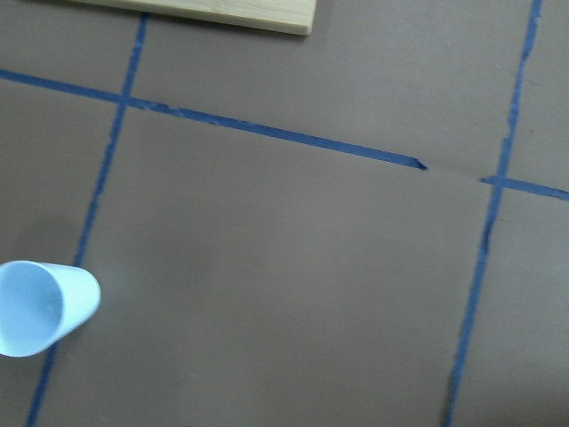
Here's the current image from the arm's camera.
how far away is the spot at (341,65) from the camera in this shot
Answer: The camera is 424 millimetres from the spot at (341,65).
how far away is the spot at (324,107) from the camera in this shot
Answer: The camera is 421 millimetres from the spot at (324,107).
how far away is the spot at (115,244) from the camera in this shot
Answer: The camera is 415 millimetres from the spot at (115,244).
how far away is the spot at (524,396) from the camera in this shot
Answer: The camera is 399 millimetres from the spot at (524,396).
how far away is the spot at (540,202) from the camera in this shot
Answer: The camera is 412 millimetres from the spot at (540,202).
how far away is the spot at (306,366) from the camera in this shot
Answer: The camera is 404 millimetres from the spot at (306,366).
